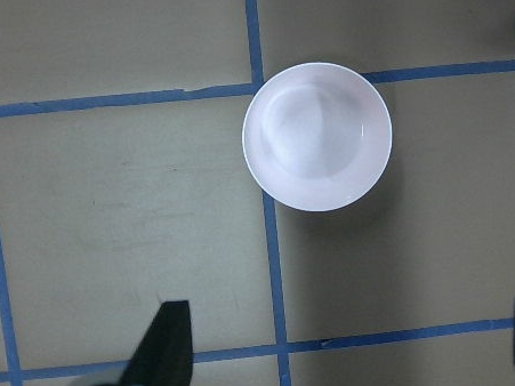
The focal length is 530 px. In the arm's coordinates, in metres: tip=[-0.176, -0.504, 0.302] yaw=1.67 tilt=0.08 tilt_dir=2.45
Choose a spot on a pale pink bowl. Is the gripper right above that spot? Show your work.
Pale pink bowl: at (319, 135)
Going straight down, the gripper lands at: (305, 165)
Offset right in the picture: about 0.012 m
Offset up in the picture: about 0.027 m
Picture right, in the arm's axes = (cos(yaw), sin(yaw)) = (cos(1.67), sin(1.67)) = (-0.099, 0.995)
Picture up, in the arm's axes = (-sin(yaw), cos(yaw)) = (-0.995, -0.099)
Move = offset right * picture right + offset up * picture up = 0.012 * (-0.099, 0.995) + 0.027 * (-0.995, -0.099) = (-0.028, 0.009) m
New position = tip + move = (-0.176, -0.504) + (-0.028, 0.009) = (-0.204, -0.495) m
Length of the move = sqrt((-0.028)^2 + 0.009^2) = 0.029 m
Lined up (within 0.02 m)? 0.029 >= 0.02, so no
